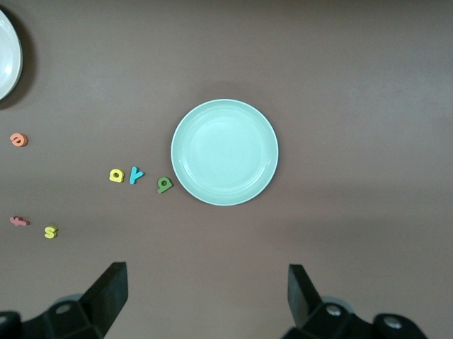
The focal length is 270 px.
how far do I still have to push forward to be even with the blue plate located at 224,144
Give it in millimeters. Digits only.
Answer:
370
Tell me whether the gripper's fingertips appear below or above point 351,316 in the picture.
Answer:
Above
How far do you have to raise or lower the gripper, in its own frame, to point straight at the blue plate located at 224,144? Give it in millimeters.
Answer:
up 67
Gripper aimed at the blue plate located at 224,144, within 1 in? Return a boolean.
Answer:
False
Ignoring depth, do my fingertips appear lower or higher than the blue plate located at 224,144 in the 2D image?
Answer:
Lower
